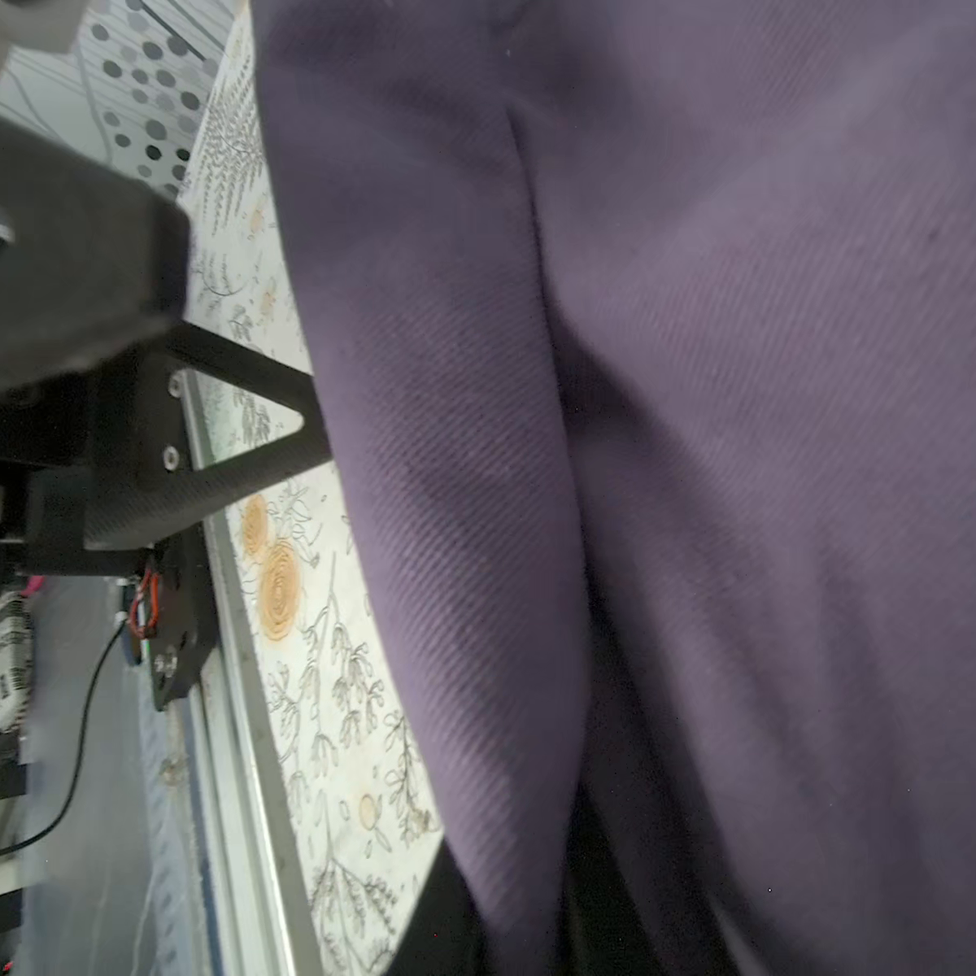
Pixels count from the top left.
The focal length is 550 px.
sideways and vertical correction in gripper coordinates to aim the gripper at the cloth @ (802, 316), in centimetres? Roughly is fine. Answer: 4 centimetres right / 7 centimetres up.
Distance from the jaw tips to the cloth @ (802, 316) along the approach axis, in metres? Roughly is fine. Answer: Around 0.01 metres.
